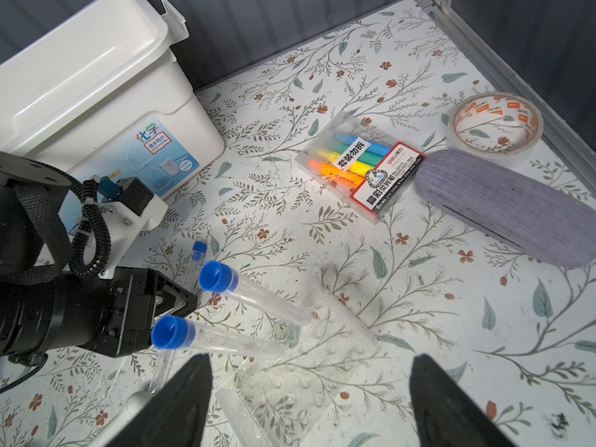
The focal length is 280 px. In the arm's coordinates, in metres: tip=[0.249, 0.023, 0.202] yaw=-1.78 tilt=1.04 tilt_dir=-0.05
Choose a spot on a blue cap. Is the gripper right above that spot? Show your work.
Blue cap: at (172, 328)
Spot straight below the gripper: (364, 384)
Gap right in the image ≈ -0.081 m
Gap up in the image ≈ 0.022 m
Image right, in the arm's axes = (cos(yaw), sin(yaw)) = (cos(-1.78), sin(-1.78)) = (-0.208, -0.978)
Image up, in the arm's axes = (-sin(yaw), cos(yaw)) = (0.978, -0.208)
Move = gap right * image right + gap up * image up = -0.081 * (-0.208, -0.978) + 0.022 * (0.978, -0.208) = (0.038, 0.075) m
Goal = tip + move = (0.249, 0.023) + (0.038, 0.075) = (0.287, 0.098) m
Length of the move = sqrt(0.038^2 + 0.075^2) = 0.084 m
Lined up (within 0.02 m)? 0.084 >= 0.02, so no
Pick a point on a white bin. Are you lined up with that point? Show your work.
White bin: at (88, 105)
Spot straight below the gripper: (364, 384)
Gap right in the image ≈ -0.230 m
Gap up in the image ≈ 0.225 m
Image right, in the arm's axes = (cos(yaw), sin(yaw)) = (cos(-1.78), sin(-1.78)) = (-0.208, -0.978)
Image up, in the arm's axes = (-sin(yaw), cos(yaw)) = (0.978, -0.208)
Move = gap right * image right + gap up * image up = -0.230 * (-0.208, -0.978) + 0.225 * (0.978, -0.208) = (0.268, 0.178) m
Goal = tip + move = (0.249, 0.023) + (0.268, 0.178) = (0.517, 0.201) m
Length of the move = sqrt(0.268^2 + 0.178^2) = 0.322 m
Lined up (within 0.02 m)? 0.322 >= 0.02, so no
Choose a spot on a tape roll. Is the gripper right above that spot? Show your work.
Tape roll: at (496, 124)
Spot straight below the gripper: (364, 384)
Gap right in the image ≈ 0.185 m
Gap up in the image ≈ 0.247 m
Image right, in the arm's axes = (cos(yaw), sin(yaw)) = (cos(-1.78), sin(-1.78)) = (-0.208, -0.978)
Image up, in the arm's axes = (-sin(yaw), cos(yaw)) = (0.978, -0.208)
Move = gap right * image right + gap up * image up = 0.185 * (-0.208, -0.978) + 0.247 * (0.978, -0.208) = (0.203, -0.232) m
Goal = tip + move = (0.249, 0.023) + (0.203, -0.232) = (0.452, -0.209) m
Length of the move = sqrt(0.203^2 + (-0.232)^2) = 0.308 m
Lined up (within 0.02 m)? 0.308 >= 0.02, so no
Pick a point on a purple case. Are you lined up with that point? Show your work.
Purple case: at (493, 198)
Spot straight below the gripper: (364, 384)
Gap right in the image ≈ 0.137 m
Gap up in the image ≈ 0.135 m
Image right, in the arm's axes = (cos(yaw), sin(yaw)) = (cos(-1.78), sin(-1.78)) = (-0.208, -0.978)
Image up, in the arm's axes = (-sin(yaw), cos(yaw)) = (0.978, -0.208)
Move = gap right * image right + gap up * image up = 0.137 * (-0.208, -0.978) + 0.135 * (0.978, -0.208) = (0.104, -0.162) m
Goal = tip + move = (0.249, 0.023) + (0.104, -0.162) = (0.353, -0.139) m
Length of the move = sqrt(0.104^2 + (-0.162)^2) = 0.193 m
Lined up (within 0.02 m)? 0.193 >= 0.02, so no
